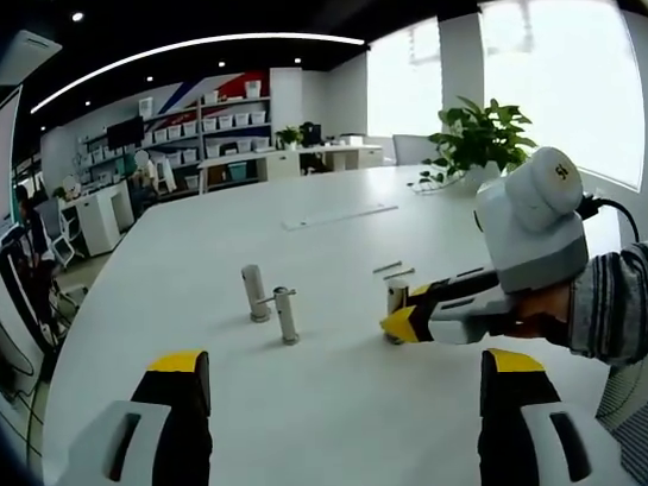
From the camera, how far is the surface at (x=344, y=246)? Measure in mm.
Approximately 439 mm.

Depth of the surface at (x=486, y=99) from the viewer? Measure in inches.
Approximately 78 in.

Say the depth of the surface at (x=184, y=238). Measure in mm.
Approximately 523 mm.

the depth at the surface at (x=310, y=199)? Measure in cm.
Approximately 75 cm.

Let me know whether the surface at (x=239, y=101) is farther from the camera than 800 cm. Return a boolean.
False

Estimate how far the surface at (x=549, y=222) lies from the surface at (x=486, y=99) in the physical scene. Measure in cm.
Approximately 293 cm.

